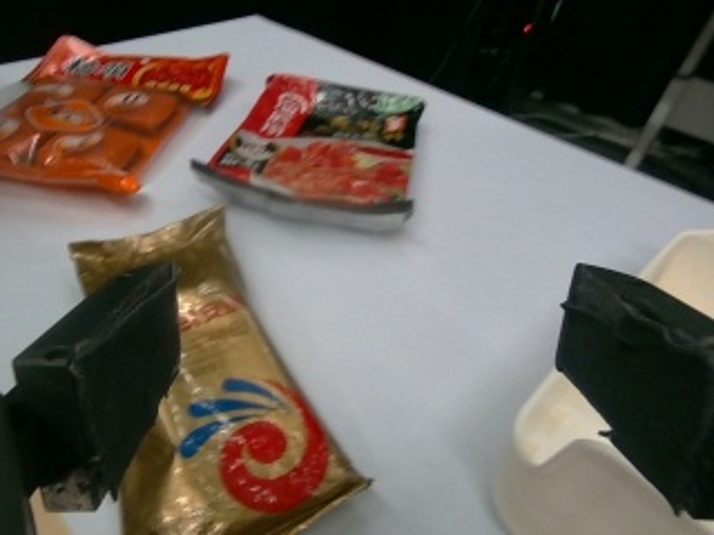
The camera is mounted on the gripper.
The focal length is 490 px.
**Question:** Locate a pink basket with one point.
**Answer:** I can't find the pink basket in this picture.

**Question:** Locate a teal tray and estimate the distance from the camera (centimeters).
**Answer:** The camera can't see the teal tray from here.

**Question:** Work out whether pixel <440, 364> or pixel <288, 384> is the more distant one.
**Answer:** Pixel <440, 364> is deeper.

